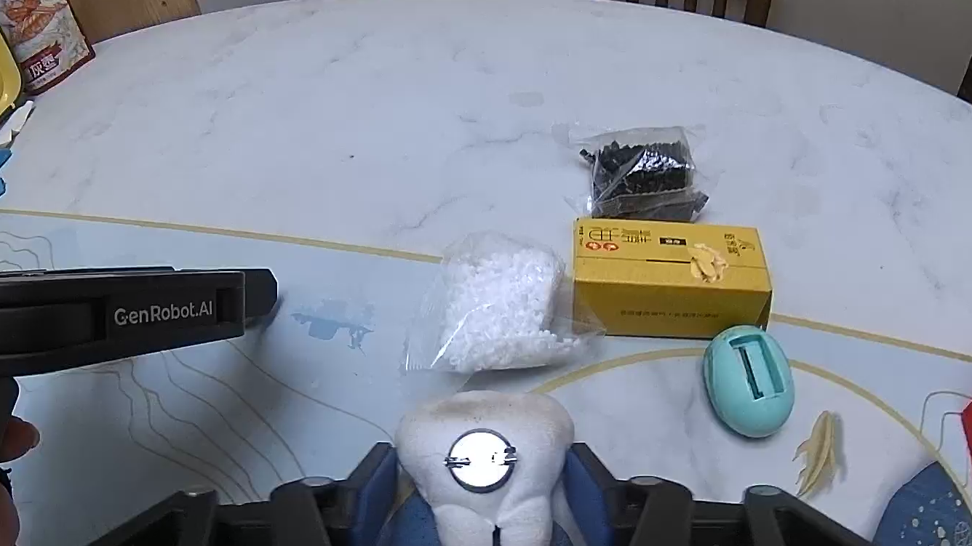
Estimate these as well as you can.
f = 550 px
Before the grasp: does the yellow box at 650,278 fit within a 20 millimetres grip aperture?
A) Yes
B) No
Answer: B) No
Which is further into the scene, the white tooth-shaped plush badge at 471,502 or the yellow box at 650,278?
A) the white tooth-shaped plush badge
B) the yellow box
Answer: B) the yellow box
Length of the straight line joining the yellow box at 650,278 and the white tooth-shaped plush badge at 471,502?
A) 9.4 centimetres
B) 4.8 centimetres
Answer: A) 9.4 centimetres
